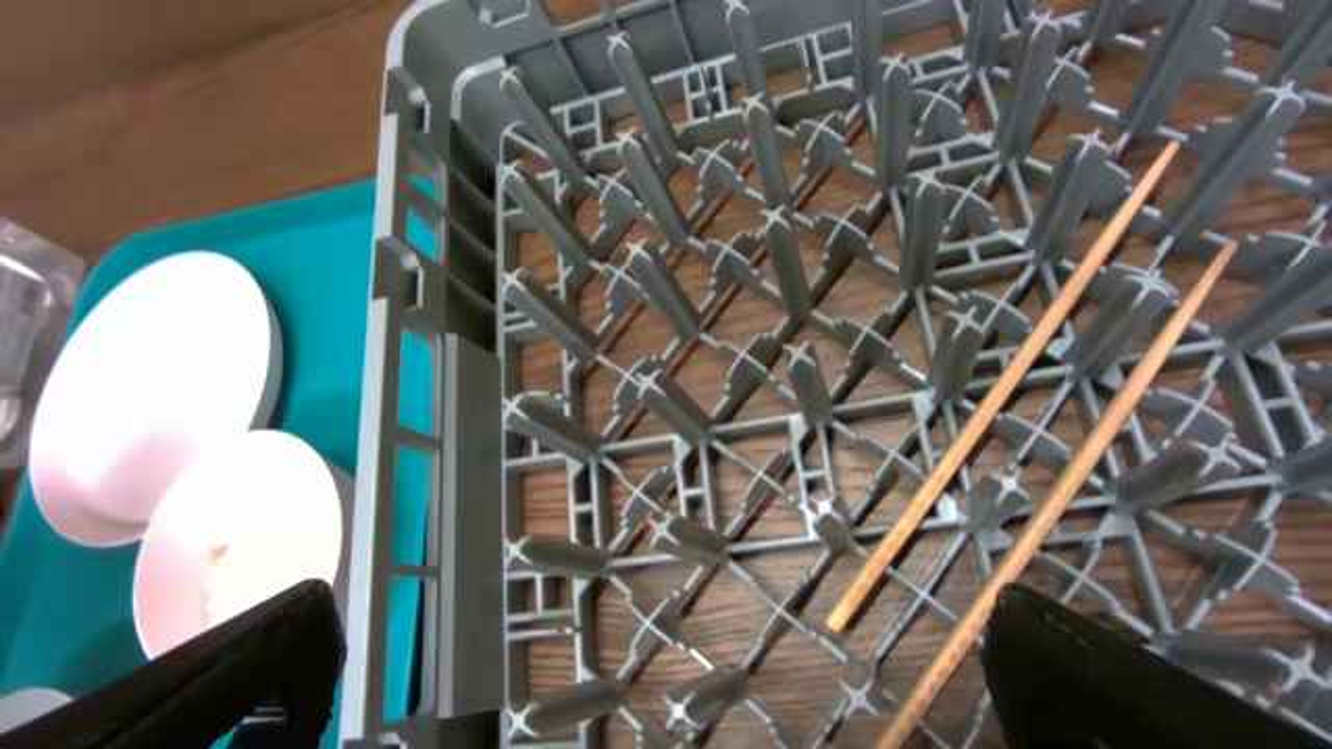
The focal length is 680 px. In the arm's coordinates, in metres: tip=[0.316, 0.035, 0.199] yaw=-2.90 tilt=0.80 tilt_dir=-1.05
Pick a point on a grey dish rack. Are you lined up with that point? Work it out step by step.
Grey dish rack: pixel (510, 86)
Going straight down, the gripper lands at: (794, 611)
Error right in the image ~ -0.106 m
Error up in the image ~ 0.225 m
Image right, in the arm's axes = (cos(yaw), sin(yaw)) = (cos(-2.90), sin(-2.90)) = (-0.971, -0.239)
Image up, in the arm's axes = (-sin(yaw), cos(yaw)) = (0.239, -0.971)
Move = error right * image right + error up * image up = -0.106 * (-0.971, -0.239) + 0.225 * (0.239, -0.971) = (0.157, -0.193) m
Goal = tip + move = (0.316, 0.035) + (0.157, -0.193) = (0.473, -0.158) m
Distance to move = sqrt(0.157**2 + (-0.193)**2) = 0.249 m
Lined up (within 0.02 m)? 0.249 >= 0.02, so no
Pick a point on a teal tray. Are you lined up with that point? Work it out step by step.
Teal tray: pixel (298, 238)
Going straight down, the gripper lands at: (794, 611)
Error right in the image ~ -0.310 m
Error up in the image ~ 0.231 m
Image right, in the arm's axes = (cos(yaw), sin(yaw)) = (cos(-2.90), sin(-2.90)) = (-0.971, -0.239)
Image up, in the arm's axes = (-sin(yaw), cos(yaw)) = (0.239, -0.971)
Move = error right * image right + error up * image up = -0.310 * (-0.971, -0.239) + 0.231 * (0.239, -0.971) = (0.356, -0.150) m
Goal = tip + move = (0.316, 0.035) + (0.356, -0.150) = (0.672, -0.115) m
Distance to move = sqrt(0.356**2 + (-0.150)**2) = 0.386 m
Lined up (within 0.02 m)? 0.386 >= 0.02, so no
